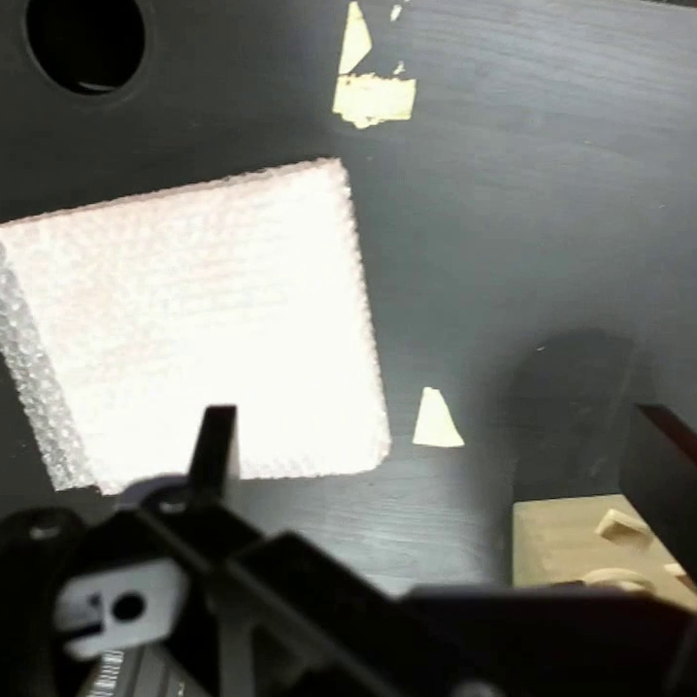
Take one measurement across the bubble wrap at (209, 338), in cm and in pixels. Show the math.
Actual span ≈ 26.6 cm
Edge pixels: (12, 373), (369, 310)
Span in pixels = sqrt((369 - 12)^2 + (373 - 310)^2) = 363 px
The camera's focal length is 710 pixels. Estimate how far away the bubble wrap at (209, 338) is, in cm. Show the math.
Distance = focal length * actual span / span in pixels = 710 * 26.6 / 363 = 52.0 cm
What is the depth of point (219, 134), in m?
0.464
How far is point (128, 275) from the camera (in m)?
0.488
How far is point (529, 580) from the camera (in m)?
0.550
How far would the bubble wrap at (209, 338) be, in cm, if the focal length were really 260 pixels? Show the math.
Distance = focal length * actual span / span in pixels = 260 * 26.6 / 363 = 19.1 cm
